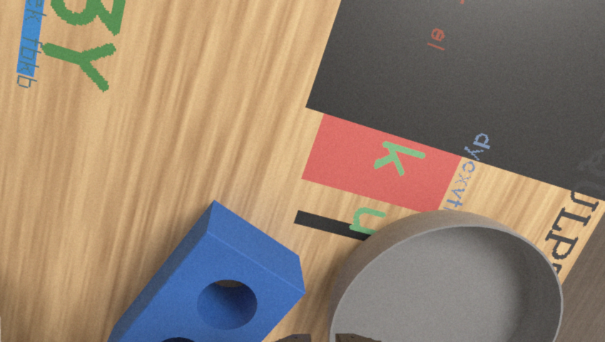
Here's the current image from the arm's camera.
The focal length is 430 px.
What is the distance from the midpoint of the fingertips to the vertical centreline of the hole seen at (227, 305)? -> 3 centimetres.
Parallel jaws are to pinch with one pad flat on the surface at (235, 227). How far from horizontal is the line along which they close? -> 0 degrees.
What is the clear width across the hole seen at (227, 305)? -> 2 centimetres.
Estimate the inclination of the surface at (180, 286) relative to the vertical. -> 90 degrees.
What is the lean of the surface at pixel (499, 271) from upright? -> 90 degrees.
